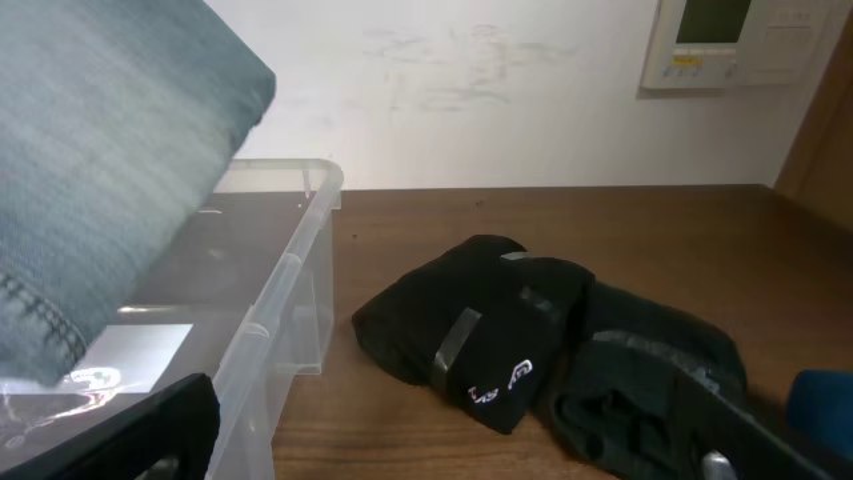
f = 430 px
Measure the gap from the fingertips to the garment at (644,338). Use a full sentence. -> Measured at the fingertips, my distance to the garment at (644,338) is 26.6 centimetres.
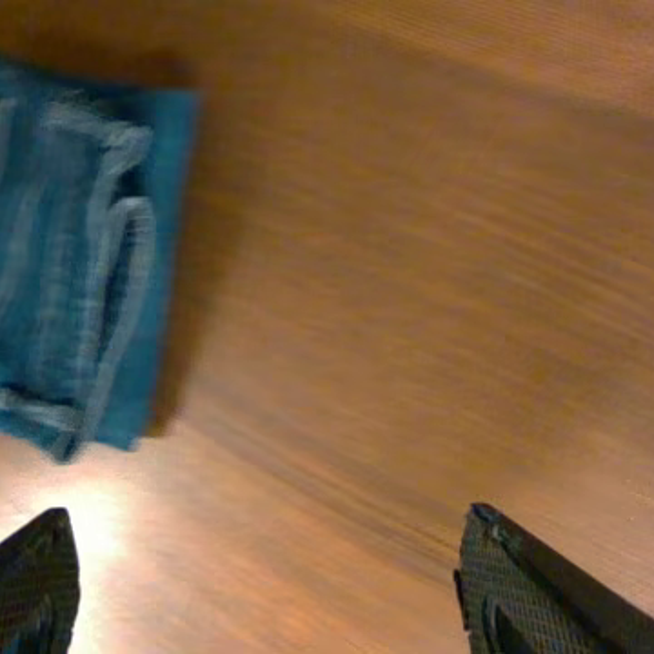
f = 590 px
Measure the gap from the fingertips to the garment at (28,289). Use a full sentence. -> Measured at the fingertips, my distance to the garment at (28,289) is 31.9 centimetres.
